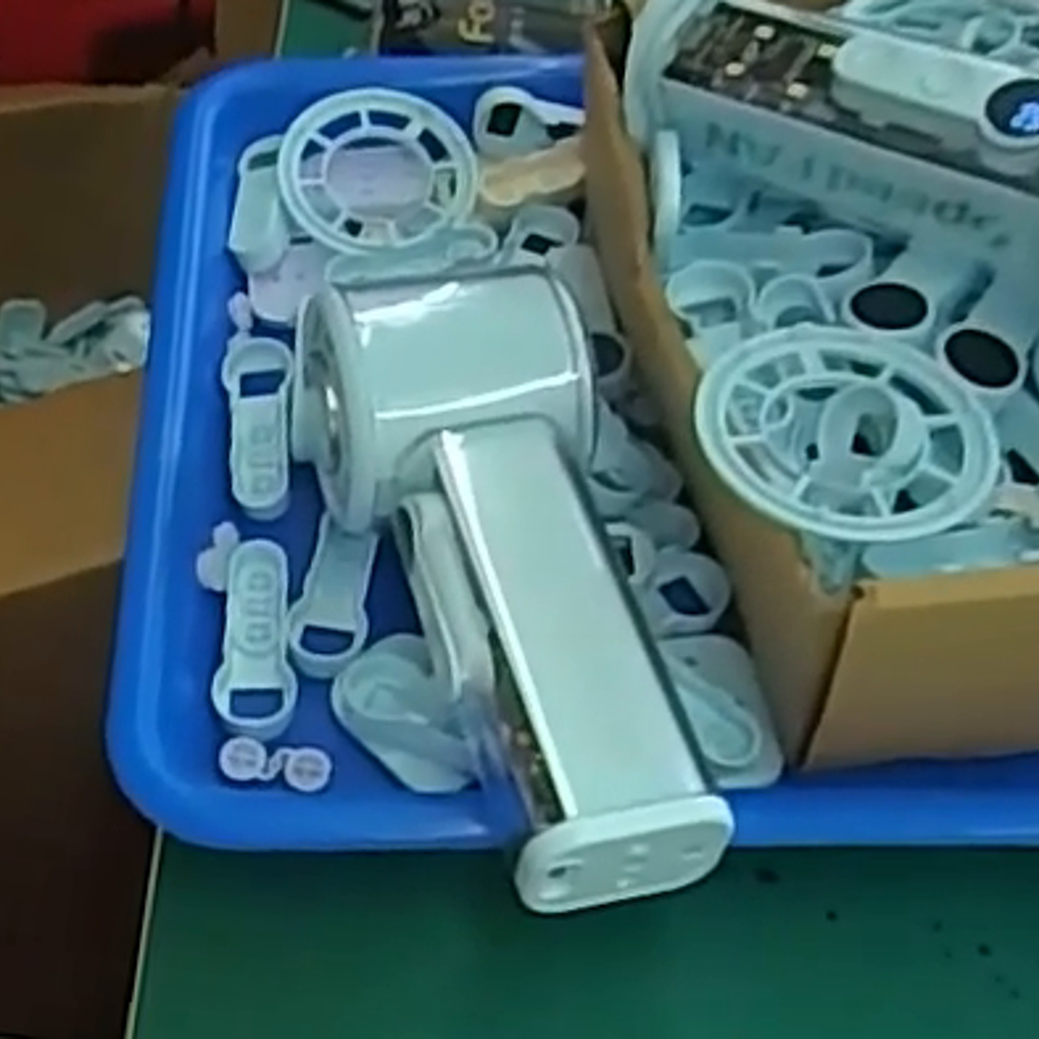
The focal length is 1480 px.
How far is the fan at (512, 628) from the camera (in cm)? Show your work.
Edges: (403, 283), (594, 908)
Real span ≈ 14.3 cm
Span in the image = √((594 − 403)² + (908 − 283)²) = 654 px
Depth = focal length × real span ÷ span in the image = 1480 × 14.3 ÷ 654 = 32.4 cm
